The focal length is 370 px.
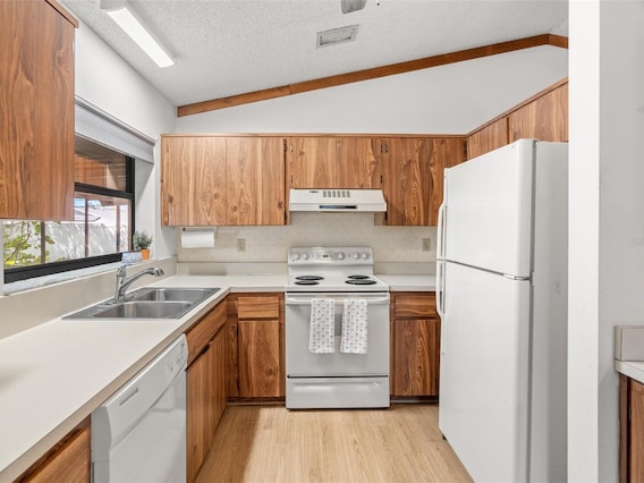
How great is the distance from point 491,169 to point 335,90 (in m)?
1.97

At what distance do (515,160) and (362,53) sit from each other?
72.1 inches

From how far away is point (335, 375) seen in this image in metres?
2.67

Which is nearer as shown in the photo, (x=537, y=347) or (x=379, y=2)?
(x=537, y=347)

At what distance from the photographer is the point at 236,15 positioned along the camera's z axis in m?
2.05

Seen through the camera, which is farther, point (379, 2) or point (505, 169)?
point (379, 2)

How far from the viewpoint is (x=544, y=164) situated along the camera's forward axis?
5.08 feet

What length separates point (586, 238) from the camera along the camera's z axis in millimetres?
1254

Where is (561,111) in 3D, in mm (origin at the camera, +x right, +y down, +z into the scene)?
(1202, -652, 1897)

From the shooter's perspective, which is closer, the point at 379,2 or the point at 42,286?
the point at 42,286

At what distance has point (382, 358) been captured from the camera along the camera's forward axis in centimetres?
269

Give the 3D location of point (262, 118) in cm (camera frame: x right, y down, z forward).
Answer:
(-53, -109, 326)

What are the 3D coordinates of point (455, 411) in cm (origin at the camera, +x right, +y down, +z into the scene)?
(74, 95, 208)

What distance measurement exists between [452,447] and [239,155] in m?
2.49

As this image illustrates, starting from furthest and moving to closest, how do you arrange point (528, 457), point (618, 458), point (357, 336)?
point (357, 336)
point (528, 457)
point (618, 458)

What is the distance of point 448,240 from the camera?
2.23 meters

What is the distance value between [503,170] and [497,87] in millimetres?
2162

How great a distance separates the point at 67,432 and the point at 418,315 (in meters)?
2.35

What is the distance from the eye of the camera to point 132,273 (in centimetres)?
246

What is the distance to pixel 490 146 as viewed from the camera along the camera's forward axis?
2.68 meters

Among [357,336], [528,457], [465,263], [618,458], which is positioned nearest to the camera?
[618,458]

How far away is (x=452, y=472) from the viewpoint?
6.74 feet

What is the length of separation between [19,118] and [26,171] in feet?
0.48
